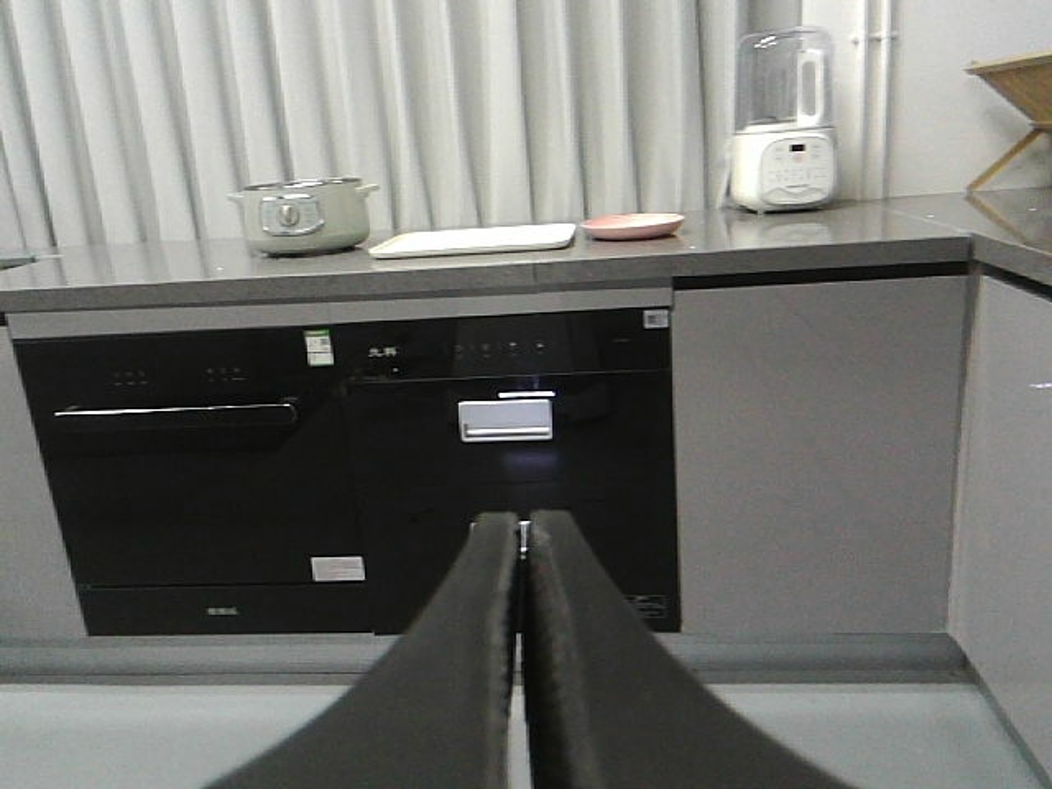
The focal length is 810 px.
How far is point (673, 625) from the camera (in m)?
1.50
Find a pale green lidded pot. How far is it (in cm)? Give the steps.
Position in the image: (301, 214)
Opposite edges: (243, 220), (368, 213)
Apparent size = √((368 − 243)² + (220 − 213)²) = 125 px
Real size ≈ 25.1 cm
Distance = focal length × real size ÷ apparent size = 810 × 25.1 ÷ 125 = 162.6 cm
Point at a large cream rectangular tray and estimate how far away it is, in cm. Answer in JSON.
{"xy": [474, 240], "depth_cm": 167.0}
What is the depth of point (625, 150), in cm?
189.0
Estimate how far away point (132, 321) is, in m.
1.44
